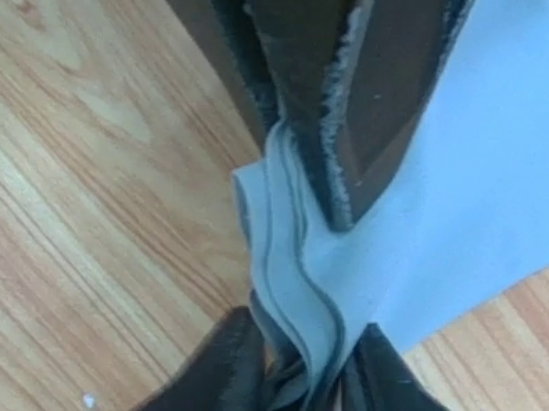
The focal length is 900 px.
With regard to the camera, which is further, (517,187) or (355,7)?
(517,187)

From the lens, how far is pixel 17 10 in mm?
181

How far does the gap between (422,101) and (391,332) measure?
0.09m

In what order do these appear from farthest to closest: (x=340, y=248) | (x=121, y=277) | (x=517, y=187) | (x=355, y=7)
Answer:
(x=517, y=187) > (x=121, y=277) > (x=340, y=248) > (x=355, y=7)

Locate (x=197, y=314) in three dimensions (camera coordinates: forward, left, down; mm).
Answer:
(181, 15, 22)

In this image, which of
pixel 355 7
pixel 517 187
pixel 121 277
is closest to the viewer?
pixel 355 7

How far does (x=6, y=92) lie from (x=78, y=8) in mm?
23

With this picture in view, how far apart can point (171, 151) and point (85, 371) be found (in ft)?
0.16

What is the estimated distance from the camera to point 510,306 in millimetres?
208

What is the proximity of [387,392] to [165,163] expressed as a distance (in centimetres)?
9.1

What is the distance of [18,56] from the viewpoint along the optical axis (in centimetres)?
17.9

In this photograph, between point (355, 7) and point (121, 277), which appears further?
point (121, 277)

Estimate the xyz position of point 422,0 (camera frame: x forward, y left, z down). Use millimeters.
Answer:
(99, -16, -23)

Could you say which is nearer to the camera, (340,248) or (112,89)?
(340,248)

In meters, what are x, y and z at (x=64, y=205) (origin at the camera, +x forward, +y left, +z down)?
(0.176, 0.041, 0.000)

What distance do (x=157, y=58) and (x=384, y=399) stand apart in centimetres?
10.7

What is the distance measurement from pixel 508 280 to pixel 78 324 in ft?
0.32

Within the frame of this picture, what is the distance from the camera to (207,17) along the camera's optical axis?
9.8 cm

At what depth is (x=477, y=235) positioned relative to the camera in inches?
8.05

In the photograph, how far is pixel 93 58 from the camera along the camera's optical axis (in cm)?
18.5

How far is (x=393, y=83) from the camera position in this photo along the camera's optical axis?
106 millimetres

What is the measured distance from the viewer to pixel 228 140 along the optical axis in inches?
7.52

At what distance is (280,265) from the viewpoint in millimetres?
126
